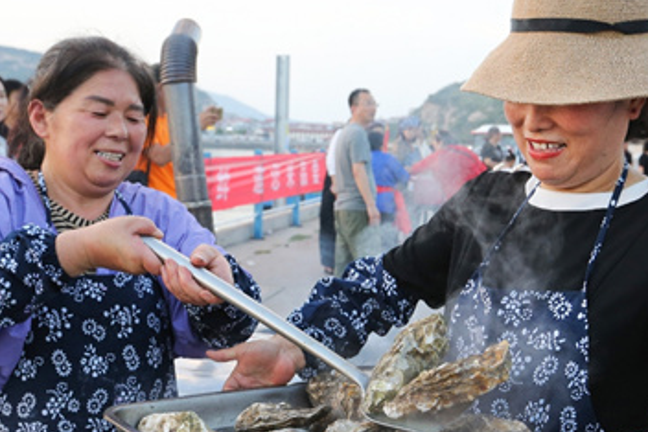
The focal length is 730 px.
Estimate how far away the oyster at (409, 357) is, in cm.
165.3
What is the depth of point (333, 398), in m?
1.742
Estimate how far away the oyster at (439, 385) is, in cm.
144.7
